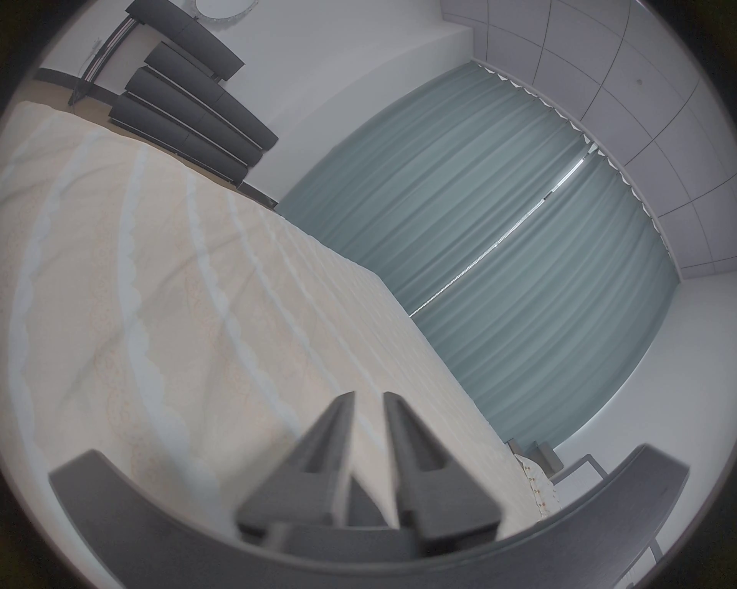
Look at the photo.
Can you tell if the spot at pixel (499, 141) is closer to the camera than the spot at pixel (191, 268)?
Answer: No
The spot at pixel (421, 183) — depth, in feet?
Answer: 4.6 feet, roughly.
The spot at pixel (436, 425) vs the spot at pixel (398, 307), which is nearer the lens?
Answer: The spot at pixel (436, 425) sits closer.
